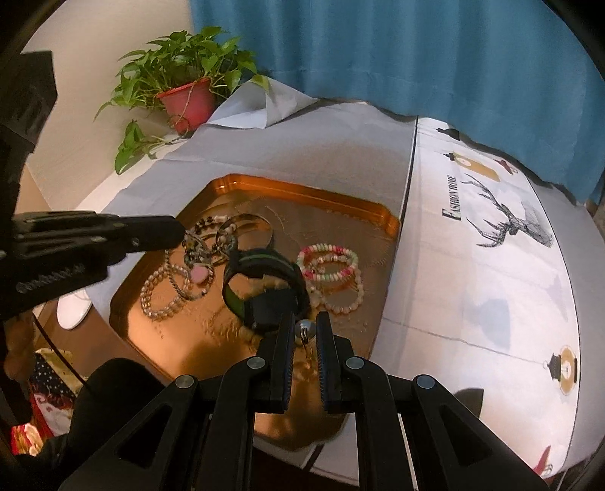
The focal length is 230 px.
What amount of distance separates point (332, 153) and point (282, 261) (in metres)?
0.28

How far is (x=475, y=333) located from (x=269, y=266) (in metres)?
0.19

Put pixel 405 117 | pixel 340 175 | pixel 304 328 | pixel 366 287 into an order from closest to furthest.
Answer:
pixel 304 328
pixel 366 287
pixel 340 175
pixel 405 117

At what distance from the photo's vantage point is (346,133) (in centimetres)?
42.4

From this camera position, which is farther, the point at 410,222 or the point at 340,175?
the point at 340,175

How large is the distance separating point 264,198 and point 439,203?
238mm

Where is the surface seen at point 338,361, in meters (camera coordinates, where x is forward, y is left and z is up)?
(0.082, -0.014, -0.040)

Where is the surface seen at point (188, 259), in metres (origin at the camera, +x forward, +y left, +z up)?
(0.232, 0.124, -0.005)

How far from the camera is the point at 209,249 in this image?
24.1 centimetres

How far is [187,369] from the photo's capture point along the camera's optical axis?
6.32 inches

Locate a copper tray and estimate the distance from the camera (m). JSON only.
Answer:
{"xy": [314, 193], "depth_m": 0.278}

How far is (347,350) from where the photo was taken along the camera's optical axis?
0.291 ft

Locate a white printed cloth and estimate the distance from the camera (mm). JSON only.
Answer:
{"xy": [491, 264], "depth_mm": 207}

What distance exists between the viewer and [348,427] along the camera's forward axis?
13.0 cm

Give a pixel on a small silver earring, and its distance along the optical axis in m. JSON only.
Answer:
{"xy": [305, 329], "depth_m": 0.122}

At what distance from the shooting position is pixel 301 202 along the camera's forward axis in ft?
0.93

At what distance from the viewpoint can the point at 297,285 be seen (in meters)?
0.16

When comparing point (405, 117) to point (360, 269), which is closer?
point (360, 269)

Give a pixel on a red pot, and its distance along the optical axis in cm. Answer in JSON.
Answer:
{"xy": [189, 100], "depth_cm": 40.4}

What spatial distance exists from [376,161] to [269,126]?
26.8cm

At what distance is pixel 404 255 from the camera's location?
0.22 metres

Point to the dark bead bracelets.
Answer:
[206, 242]
